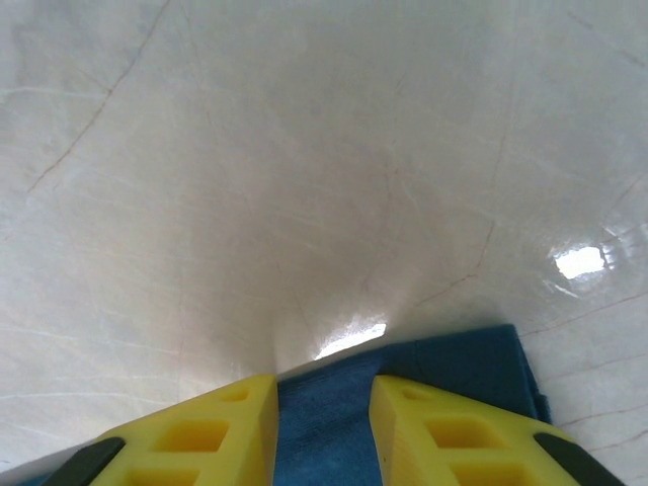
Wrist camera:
[request] Tell me the distance from the camera to the surface at (43, 384). A rough figure will do.
[reply] 11 cm
[request] I'd like the distance from the camera to the surface at (54, 411). A rough figure will do.
[reply] 11 cm
[request] Distance of the surface at (318, 411) from the lens? A rough figure will do.
[reply] 10 cm
[request] How much distance separates the camera from the surface at (349, 165)? A rough figure will do.
[reply] 7 cm
[request] Please give distance of the surface at (100, 25) from the surface at (43, 384). A rough figure will do.
[reply] 9 cm
[request] What's the distance to the surface at (277, 459) from the camera position? A rough figure will do.
[reply] 11 cm
[request] Depth check: which is nearer the camera, the surface at (127, 311) or the surface at (100, 25)?
[reply] the surface at (100, 25)
